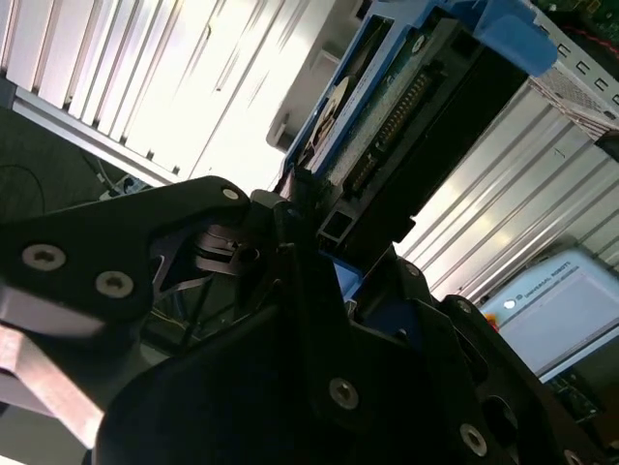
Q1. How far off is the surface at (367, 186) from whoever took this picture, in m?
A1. 0.117m

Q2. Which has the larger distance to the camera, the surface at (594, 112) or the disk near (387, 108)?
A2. The surface at (594, 112)

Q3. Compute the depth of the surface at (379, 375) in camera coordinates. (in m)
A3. 0.082m

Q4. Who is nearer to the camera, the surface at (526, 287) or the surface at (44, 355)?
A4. The surface at (44, 355)

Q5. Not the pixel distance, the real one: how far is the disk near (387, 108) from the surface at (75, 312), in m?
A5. 0.093m

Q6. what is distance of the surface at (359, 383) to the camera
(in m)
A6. 0.071m

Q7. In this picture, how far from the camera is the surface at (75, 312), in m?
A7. 0.063m

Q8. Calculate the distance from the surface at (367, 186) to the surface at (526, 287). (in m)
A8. 0.559m

